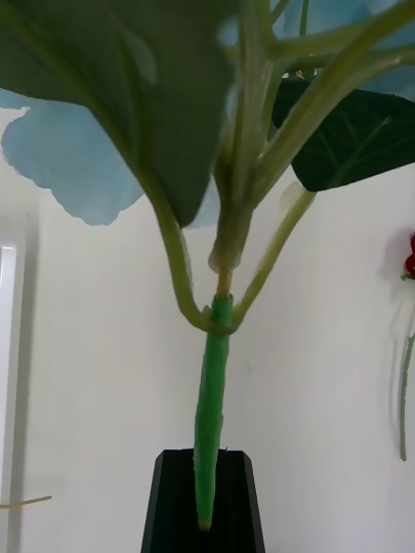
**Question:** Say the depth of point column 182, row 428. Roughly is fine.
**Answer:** about 438 mm

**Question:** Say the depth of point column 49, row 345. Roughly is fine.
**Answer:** about 387 mm

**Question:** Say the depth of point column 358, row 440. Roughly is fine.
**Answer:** about 512 mm

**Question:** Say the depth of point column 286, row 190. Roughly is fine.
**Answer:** about 452 mm

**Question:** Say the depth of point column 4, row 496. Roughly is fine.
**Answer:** about 356 mm

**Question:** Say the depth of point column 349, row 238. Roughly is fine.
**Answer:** about 476 mm

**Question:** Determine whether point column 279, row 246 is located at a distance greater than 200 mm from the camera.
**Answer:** yep

